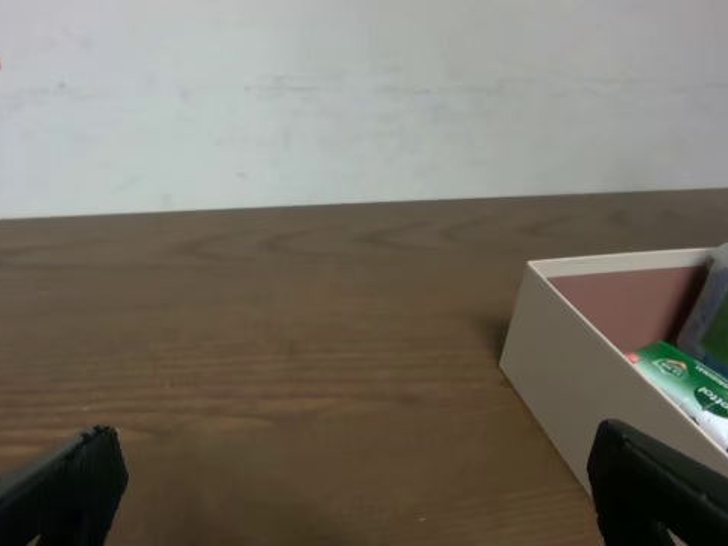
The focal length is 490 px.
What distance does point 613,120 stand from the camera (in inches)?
24.96

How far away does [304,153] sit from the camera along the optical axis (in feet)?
1.851

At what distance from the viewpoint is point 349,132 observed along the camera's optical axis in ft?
1.850

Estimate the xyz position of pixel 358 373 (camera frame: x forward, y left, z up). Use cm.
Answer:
(36.1, 0.4, -7.4)

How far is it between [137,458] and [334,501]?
0.393 ft

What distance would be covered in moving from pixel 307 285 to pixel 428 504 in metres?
0.231

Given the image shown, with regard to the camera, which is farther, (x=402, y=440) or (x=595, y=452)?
(x=402, y=440)

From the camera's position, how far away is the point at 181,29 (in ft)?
1.545

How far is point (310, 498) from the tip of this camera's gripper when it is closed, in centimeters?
20.3

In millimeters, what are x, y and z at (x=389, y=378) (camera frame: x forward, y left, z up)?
(361, -18, -77)

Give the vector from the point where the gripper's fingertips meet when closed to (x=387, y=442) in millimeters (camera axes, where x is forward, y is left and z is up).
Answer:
(216, -19, -73)

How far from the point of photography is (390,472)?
29.2 centimetres

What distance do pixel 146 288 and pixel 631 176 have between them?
2.075ft

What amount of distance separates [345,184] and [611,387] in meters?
0.405

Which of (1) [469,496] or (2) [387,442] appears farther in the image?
(2) [387,442]

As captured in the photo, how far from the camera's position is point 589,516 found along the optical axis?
0.912ft

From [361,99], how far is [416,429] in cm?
37.3

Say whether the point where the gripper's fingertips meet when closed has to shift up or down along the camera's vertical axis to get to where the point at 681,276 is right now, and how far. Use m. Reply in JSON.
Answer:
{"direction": "up", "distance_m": 0.031}

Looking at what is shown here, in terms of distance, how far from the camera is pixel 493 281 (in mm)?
487

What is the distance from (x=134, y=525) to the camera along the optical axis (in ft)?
0.825

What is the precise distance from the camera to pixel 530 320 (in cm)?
33.1

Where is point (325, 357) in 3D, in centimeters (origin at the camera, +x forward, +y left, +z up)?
(37.5, 3.0, -6.4)

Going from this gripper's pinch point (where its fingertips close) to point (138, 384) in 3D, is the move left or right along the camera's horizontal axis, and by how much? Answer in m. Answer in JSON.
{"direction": "left", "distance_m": 0.152}

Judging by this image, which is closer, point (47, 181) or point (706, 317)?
point (706, 317)

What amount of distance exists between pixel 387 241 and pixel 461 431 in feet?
0.847

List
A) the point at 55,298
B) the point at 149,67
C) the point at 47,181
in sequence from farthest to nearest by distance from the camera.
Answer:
the point at 47,181, the point at 149,67, the point at 55,298

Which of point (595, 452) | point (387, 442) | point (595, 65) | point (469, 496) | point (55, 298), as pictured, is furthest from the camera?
point (595, 65)
